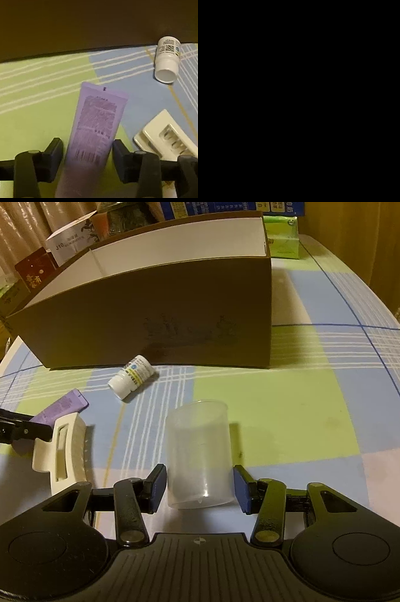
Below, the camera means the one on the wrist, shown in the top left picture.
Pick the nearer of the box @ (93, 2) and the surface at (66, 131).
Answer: box @ (93, 2)
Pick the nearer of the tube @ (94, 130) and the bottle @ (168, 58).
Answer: tube
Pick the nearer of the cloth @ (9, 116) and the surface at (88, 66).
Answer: cloth @ (9, 116)
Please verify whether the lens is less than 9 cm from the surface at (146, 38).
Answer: no
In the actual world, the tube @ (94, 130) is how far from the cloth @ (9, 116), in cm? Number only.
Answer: 8
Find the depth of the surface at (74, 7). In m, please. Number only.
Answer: 0.15
